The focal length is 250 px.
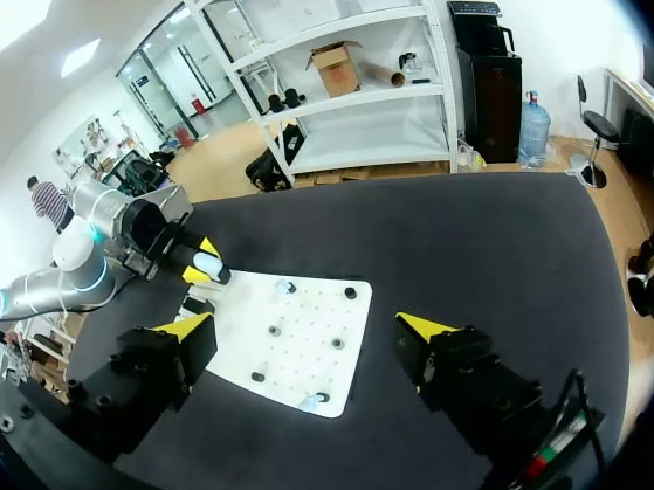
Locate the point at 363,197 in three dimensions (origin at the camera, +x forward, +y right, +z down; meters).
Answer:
(0.387, 0.058, -0.076)

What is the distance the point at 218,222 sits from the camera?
19.07 inches

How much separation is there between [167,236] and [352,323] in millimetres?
312

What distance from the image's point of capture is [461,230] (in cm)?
29.0

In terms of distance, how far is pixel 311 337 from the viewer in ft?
0.88

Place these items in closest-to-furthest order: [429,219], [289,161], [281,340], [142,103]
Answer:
[281,340], [429,219], [289,161], [142,103]

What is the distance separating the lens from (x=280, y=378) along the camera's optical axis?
0.805ft

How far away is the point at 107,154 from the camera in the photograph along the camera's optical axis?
9.362 feet

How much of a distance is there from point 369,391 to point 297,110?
1.41m

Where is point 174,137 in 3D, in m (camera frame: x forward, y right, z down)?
(3.789, -2.918, -2.060)

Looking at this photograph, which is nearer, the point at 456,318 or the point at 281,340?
the point at 456,318

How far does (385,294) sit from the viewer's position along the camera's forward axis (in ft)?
0.91

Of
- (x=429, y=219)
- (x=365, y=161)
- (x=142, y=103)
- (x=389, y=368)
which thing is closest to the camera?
(x=389, y=368)

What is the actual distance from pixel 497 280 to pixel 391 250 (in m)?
0.14

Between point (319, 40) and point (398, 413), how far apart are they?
1810 millimetres

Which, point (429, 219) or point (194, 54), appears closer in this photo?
point (429, 219)

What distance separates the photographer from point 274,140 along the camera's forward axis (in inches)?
60.88

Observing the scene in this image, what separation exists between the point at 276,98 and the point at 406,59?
821mm

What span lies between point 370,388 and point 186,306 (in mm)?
280

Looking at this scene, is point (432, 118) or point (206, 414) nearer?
point (206, 414)

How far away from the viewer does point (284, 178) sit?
176.6cm

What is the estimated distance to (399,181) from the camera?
382 millimetres

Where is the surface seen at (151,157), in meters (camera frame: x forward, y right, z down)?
(3.377, -3.097, -1.530)
